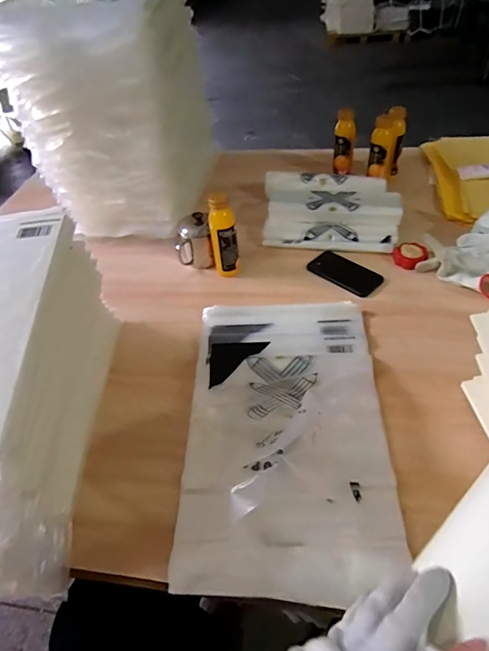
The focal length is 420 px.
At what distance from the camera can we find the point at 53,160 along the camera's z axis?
32.38 inches

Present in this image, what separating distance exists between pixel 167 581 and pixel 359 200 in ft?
2.59

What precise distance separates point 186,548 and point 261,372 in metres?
0.28

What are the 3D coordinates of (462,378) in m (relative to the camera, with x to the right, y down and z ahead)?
(0.342, 0.083, 0.653)

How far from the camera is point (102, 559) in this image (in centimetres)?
50.9

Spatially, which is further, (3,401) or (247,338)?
(247,338)

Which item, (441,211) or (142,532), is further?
(441,211)

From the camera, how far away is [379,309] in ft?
2.52

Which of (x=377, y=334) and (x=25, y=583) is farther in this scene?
(x=377, y=334)

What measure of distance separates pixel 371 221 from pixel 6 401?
0.75 m

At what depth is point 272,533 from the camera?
513mm

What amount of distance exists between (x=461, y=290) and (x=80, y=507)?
73.5 centimetres

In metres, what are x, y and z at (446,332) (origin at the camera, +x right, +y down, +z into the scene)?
(0.349, 0.012, 0.717)

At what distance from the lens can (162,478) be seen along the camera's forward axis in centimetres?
57.6

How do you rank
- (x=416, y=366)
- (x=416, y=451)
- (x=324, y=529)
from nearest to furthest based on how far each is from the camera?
(x=324, y=529)
(x=416, y=451)
(x=416, y=366)

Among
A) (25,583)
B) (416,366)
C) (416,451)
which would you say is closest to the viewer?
(25,583)

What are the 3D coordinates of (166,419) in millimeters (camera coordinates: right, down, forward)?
(-118, 143, 632)

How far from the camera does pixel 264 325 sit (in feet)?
2.45

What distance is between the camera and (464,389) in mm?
640

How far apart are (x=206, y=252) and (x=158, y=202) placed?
0.16 meters

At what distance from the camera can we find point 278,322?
2.457 ft

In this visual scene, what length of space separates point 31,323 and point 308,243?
0.62 m

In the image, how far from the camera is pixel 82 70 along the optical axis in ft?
2.30
